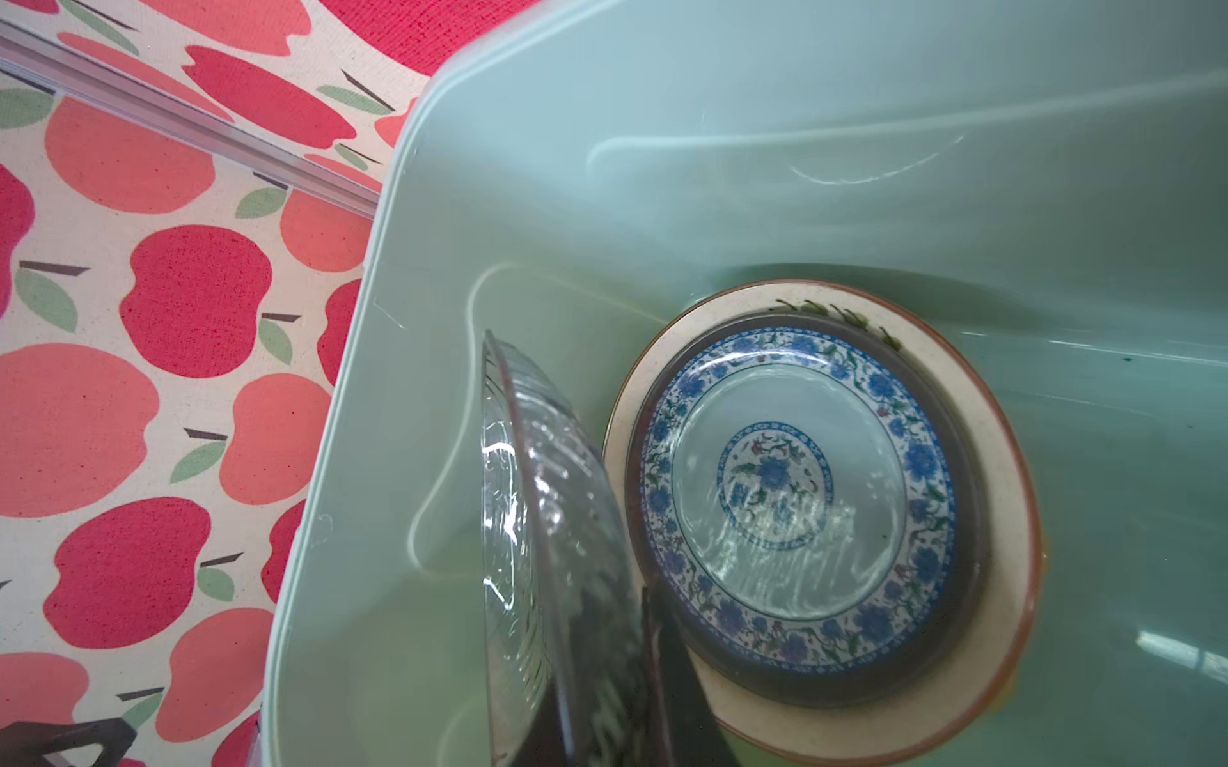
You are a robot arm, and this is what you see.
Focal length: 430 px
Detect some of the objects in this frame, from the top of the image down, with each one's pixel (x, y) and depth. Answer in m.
1. light green plastic bin: [1042, 183]; 0.106 m
2. blue floral plate: [807, 503]; 0.190 m
3. beige plate: [912, 721]; 0.141 m

